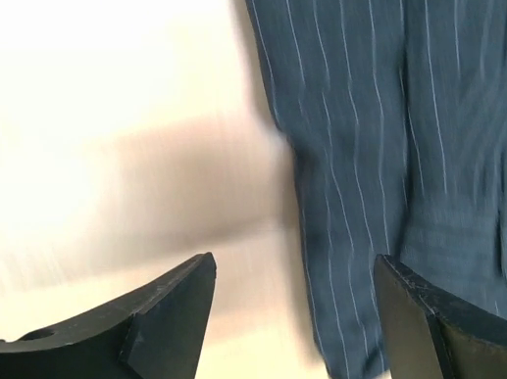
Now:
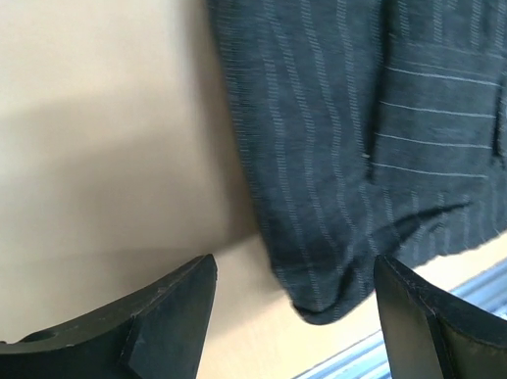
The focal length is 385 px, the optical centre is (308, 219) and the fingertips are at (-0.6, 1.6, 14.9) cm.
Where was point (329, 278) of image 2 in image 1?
[357, 350]
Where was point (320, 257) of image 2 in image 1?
[351, 332]
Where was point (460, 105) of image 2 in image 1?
[463, 240]
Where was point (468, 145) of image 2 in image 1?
[470, 270]
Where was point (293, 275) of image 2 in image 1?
[329, 347]
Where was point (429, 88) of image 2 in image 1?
[438, 229]
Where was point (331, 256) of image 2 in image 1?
[360, 333]
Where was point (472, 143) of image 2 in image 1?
[474, 269]
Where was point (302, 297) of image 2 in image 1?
[335, 366]
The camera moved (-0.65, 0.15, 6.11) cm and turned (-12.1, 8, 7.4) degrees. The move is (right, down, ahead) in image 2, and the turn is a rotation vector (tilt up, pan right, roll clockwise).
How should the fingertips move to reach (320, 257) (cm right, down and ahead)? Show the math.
Match in image 1: (351, 332)
Lens distortion: small
Corrected for the turn = (351, 332) rotated by (12.1, -8, -7.4) degrees = (305, 245)
Disparity in x = 305 - 320 = -15 px
Pixels from centre = 305 - 308 = -3 px
Depth = (focal length × move right - pixels from centre × move ahead) / disparity = (385 × (-0.65) - (-3) × 6.11) / (-15) = (-250.25 - (-18.33)) / (-15) = -231.92 / (-15) = 15.5 cm
Right of the camera = (x - centre x) × depth / focal length = (320 - 308) × 15.5 / 385 = 0.5 cm
Down from the camera = (y - centre y) × depth / focal length = (257 - 219) × 15.5 / 385 = 1.5 cm
From the fingertips = (right, down, depth) - fingertips = (0.5, 1.5, 15.5) - (-0.6, 1.6, 14.9) = (1.1, -0.1, 0.6) cm
Between the fingers? yes
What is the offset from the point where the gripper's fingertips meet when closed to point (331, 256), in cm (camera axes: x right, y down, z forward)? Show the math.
Match in image 1: (360, 333)
Lens distortion: small
Corrected for the turn = (360, 333) rotated by (12.1, -8, -7.4) degrees = (313, 244)
Disparity in x = 313 - 331 = -18 px
Pixels from centre = 313 - 308 = 5 px
Depth = (focal length × move right - pixels from centre × move ahead) / disparity = (385 × (-0.65) - 5 × 6.11) / (-18) = (-250.25 - 30.55) / (-18) = -280.8 / (-18) = 15.6 cm
Right of the camera = (x - centre x) × depth / focal length = (331 - 308) × 15.6 / 385 = 0.9 cm
Down from the camera = (y - centre y) × depth / focal length = (256 - 219) × 15.6 / 385 = 1.5 cm
From the fingertips = (right, down, depth) - fingertips = (0.9, 1.5, 15.6) - (-0.6, 1.6, 14.9) = (1.5, -0.1, 0.7) cm
Between the fingers? maybe
